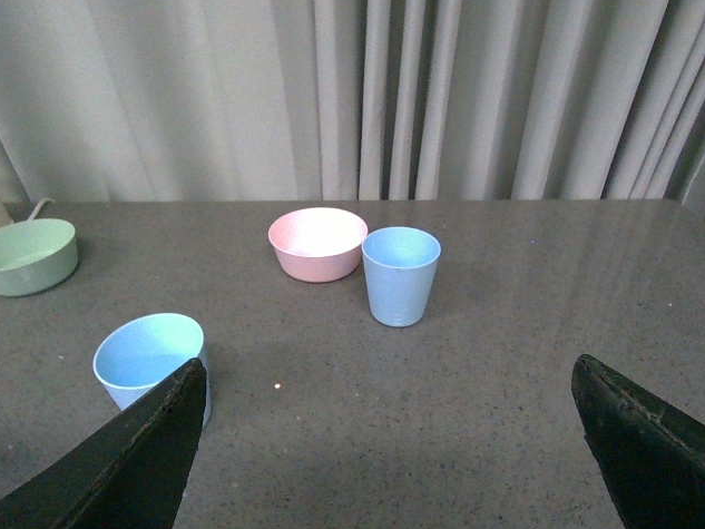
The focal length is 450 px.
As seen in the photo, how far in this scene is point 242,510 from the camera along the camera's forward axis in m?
0.30

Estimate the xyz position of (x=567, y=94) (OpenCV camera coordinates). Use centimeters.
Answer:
(29.8, -23.7, 61.4)

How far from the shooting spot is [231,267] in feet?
1.82

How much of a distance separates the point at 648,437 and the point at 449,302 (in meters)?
0.42

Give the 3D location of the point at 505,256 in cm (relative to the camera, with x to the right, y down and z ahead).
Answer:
(19.7, -1.0, 57.3)

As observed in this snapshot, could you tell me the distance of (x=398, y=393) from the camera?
0.39 meters

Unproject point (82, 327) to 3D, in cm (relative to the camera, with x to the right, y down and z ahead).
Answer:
(-28.2, 6.6, 45.9)

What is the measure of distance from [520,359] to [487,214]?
0.31 m

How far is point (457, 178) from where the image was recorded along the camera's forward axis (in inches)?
28.35

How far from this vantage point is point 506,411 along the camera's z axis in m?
0.37

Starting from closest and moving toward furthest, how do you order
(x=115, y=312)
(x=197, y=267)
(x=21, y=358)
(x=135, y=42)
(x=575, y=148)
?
(x=21, y=358) → (x=115, y=312) → (x=197, y=267) → (x=135, y=42) → (x=575, y=148)

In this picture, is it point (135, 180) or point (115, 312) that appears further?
point (135, 180)

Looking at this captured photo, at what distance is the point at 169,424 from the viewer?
0.08 meters

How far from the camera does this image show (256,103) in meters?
0.64

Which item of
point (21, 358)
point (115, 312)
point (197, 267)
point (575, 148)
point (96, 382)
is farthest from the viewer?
point (575, 148)

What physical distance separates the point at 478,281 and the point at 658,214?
14.35 inches

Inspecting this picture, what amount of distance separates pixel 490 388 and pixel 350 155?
41.8 cm

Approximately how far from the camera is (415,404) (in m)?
0.37

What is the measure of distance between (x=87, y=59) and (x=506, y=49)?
22.31 inches

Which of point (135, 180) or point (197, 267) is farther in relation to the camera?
point (135, 180)

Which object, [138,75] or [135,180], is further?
[135,180]

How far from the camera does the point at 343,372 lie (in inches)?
15.95

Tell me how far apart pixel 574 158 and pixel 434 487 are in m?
0.57
